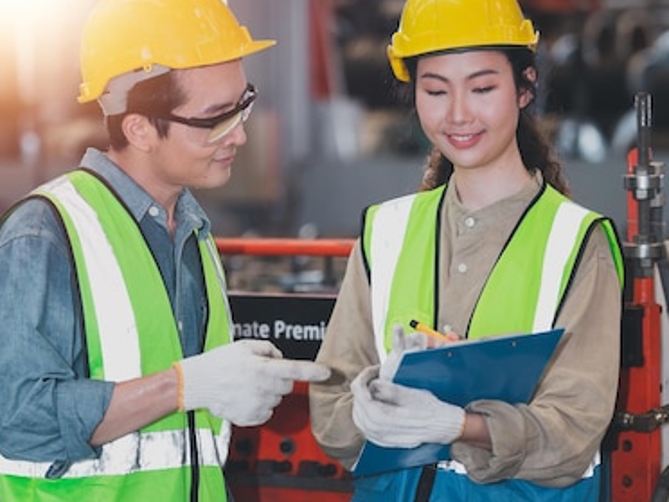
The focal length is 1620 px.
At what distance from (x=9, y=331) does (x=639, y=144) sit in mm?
1590

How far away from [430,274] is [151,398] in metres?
0.49

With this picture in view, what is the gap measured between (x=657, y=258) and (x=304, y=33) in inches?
372

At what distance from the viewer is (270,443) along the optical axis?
12.5 feet

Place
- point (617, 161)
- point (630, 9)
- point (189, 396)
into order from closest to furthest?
point (189, 396)
point (617, 161)
point (630, 9)

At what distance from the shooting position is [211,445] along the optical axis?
8.09 ft

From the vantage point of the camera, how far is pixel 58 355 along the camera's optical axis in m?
2.27

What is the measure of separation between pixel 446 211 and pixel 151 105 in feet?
1.63

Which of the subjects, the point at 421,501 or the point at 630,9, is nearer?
the point at 421,501

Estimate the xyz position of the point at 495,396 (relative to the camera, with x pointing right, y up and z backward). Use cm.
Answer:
(23, -21, -233)

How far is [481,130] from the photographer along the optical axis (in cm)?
249

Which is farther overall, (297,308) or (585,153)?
(585,153)

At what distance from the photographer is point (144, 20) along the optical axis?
2473 millimetres

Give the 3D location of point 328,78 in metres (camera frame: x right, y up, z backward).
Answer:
(-0.05, 1.39, -12.97)

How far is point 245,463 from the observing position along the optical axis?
12.7ft

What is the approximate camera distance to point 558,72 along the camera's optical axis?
39.8ft

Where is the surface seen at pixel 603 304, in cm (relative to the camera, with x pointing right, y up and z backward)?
(40, -8, -242)

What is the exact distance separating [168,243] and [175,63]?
0.28 m

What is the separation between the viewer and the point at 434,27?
2.53 m

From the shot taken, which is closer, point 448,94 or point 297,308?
point 448,94

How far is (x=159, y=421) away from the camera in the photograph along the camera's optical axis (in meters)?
2.39

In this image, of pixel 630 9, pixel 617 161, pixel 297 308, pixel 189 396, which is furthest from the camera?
pixel 630 9

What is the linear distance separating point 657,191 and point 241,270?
12.6ft
